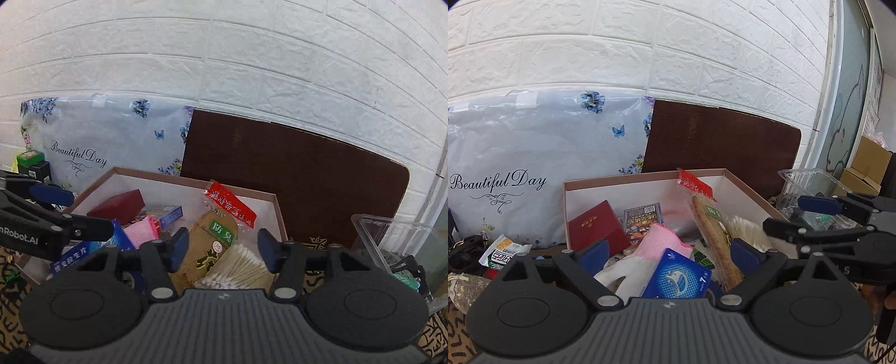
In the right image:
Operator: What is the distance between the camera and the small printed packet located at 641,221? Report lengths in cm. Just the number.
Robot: 29.4
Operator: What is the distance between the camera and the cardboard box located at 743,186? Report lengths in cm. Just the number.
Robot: 36.5
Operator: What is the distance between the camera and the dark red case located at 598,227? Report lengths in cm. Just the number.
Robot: 24.3
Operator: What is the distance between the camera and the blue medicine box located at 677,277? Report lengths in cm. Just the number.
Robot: 18.6
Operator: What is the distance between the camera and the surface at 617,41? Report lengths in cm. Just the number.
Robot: 24.3
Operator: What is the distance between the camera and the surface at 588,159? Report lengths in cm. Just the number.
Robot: 28.5
